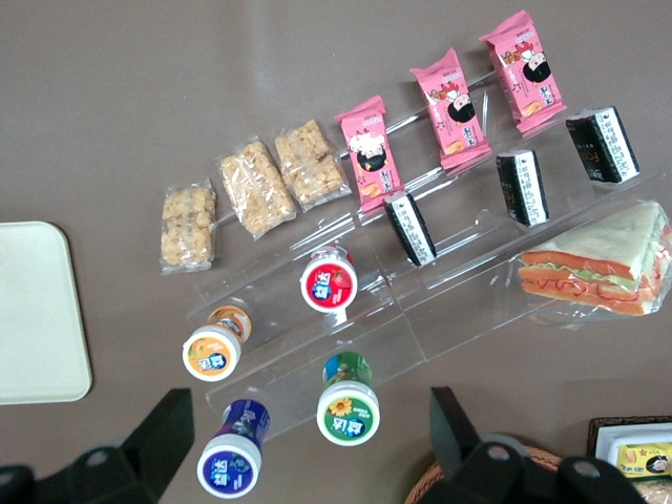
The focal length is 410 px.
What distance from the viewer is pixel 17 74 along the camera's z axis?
0.52 m

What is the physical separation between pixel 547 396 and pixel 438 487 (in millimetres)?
619

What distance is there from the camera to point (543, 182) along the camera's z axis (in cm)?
53.6

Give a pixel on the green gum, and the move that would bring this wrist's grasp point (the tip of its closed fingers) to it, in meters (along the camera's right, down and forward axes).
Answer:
[349,399], offset (0.017, 0.072, 0.191)

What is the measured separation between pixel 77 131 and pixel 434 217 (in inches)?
19.20

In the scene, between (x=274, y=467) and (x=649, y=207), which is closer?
(x=649, y=207)

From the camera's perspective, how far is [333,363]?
0.41 meters

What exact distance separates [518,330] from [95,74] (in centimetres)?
66.8

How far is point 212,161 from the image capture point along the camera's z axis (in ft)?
1.75

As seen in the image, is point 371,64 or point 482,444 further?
point 371,64

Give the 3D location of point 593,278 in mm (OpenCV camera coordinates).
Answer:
(208, 21, 330)

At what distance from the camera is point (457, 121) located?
46.3 cm

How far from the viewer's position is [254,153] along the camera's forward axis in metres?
0.51

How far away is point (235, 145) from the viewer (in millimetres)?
530

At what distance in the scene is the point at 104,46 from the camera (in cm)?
50.9

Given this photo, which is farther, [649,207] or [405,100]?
[405,100]

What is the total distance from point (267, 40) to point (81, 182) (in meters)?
0.31

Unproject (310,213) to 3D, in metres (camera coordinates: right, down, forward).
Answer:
(-0.041, -0.052, 0.545)
